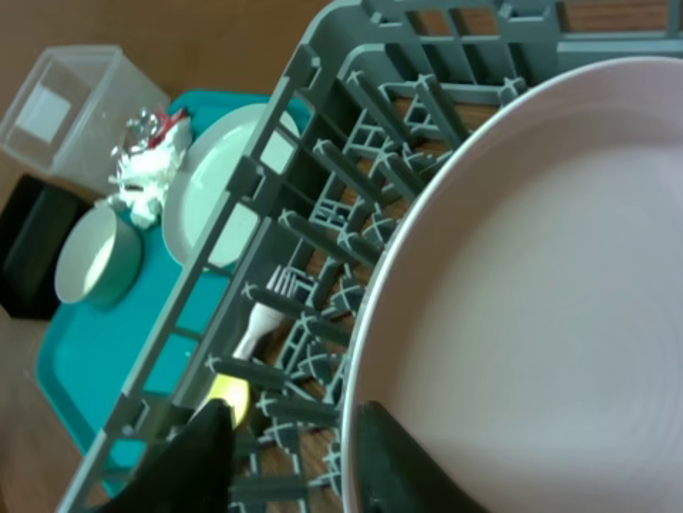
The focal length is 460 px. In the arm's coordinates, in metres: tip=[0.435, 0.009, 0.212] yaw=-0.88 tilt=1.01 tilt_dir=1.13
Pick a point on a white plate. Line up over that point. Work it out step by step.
White plate: at (554, 344)
Where the gripper would land: (504, 457)
Offset right in the image: about 0.046 m
Offset up in the image: about 0.027 m
Image right, in the arm's axes = (cos(yaw), sin(yaw)) = (cos(-0.88), sin(-0.88)) = (0.637, -0.771)
Image up, in the arm's axes = (-sin(yaw), cos(yaw)) = (0.771, 0.637)
Move = offset right * image right + offset up * image up = 0.046 * (0.637, -0.771) + 0.027 * (0.771, 0.637) = (0.050, -0.018) m
New position = tip + move = (0.435, 0.009) + (0.050, -0.018) = (0.485, -0.009) m
Length of the move = sqrt(0.050^2 + (-0.018)^2) = 0.053 m
Lined up to begin with (within 0.02 m)? 0.053 >= 0.02, so no
